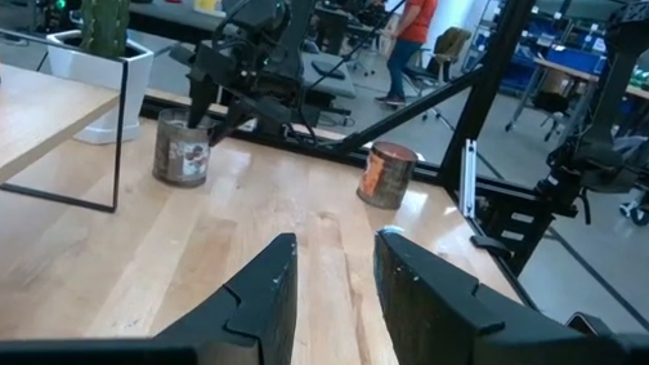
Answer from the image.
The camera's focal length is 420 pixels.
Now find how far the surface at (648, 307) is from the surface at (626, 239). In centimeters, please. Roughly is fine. 102 cm
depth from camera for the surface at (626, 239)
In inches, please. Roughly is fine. 130 in
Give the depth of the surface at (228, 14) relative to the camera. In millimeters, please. 460 mm
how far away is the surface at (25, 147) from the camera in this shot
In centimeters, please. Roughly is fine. 27 cm
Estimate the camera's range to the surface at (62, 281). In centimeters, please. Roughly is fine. 36 cm
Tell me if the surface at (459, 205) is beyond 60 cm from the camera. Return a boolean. true
